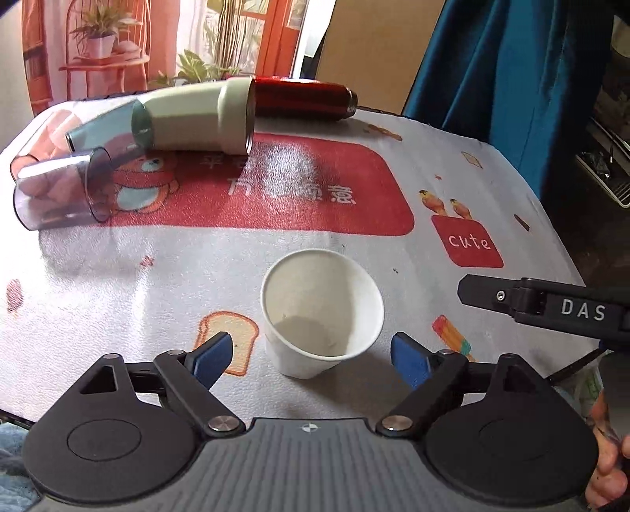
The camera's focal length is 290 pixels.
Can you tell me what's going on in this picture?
A black gripper with blue pads is positioned around a white cup on a table with a patterned cloth, with several other cups lying on their sides behind it.

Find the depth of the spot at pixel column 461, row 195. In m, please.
0.371

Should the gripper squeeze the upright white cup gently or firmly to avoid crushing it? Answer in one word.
Gently

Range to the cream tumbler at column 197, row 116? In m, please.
0.249

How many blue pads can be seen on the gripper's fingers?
There are two blue pads.

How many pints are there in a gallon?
Eight pints

